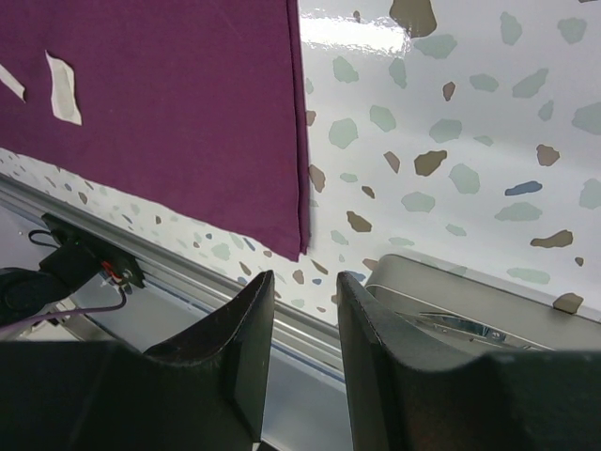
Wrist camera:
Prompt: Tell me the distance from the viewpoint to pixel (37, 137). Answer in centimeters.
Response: Depth: 40.1 cm.

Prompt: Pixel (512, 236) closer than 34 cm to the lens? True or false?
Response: True

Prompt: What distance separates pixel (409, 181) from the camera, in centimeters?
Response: Maybe 20.6 cm.

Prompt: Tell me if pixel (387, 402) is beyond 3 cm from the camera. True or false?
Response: True

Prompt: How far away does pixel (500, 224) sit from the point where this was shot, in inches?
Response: It's roughly 7.7 in from the lens.

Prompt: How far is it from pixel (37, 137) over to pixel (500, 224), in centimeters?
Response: ~46.0 cm

